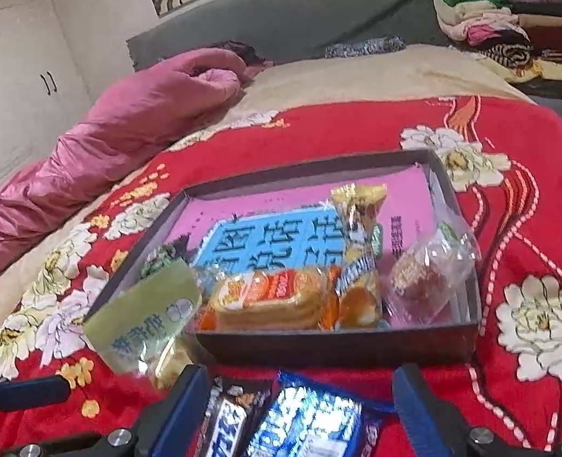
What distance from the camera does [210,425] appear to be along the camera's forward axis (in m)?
0.162

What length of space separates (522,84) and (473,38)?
1.048 ft

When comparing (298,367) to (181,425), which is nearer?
(181,425)

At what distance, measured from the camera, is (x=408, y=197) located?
0.295 metres

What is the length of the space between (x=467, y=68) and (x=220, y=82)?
2.693ft

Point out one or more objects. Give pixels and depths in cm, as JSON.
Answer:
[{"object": "chocolate bar", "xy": [219, 446], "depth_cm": 15.2}]

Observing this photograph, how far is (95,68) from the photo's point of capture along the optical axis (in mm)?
2341

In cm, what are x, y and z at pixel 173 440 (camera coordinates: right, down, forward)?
(-3.1, 5.6, 7.4)

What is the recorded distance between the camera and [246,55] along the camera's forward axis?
1789 mm

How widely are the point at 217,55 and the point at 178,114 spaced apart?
58.4cm

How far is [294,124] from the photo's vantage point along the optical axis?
23.73 inches

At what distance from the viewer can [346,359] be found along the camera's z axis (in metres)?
0.175

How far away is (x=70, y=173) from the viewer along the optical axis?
69.0cm

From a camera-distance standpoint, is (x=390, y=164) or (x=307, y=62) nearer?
(x=390, y=164)

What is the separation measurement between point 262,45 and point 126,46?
120.8 centimetres

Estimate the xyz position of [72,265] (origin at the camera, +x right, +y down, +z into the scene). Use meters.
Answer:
(-0.285, 0.039, 0.388)

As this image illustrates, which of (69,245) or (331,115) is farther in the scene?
(331,115)

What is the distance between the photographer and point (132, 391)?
0.205m
